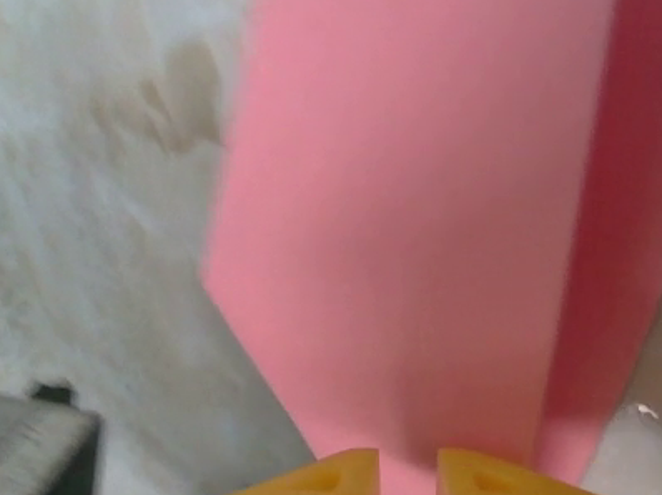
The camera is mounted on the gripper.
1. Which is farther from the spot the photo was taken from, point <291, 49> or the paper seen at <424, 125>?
Point <291, 49>
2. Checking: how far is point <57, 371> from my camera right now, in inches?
12.2 in
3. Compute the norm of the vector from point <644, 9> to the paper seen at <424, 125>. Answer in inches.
1.5 in
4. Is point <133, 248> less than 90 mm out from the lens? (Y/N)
N
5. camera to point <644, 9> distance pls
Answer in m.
0.074 m
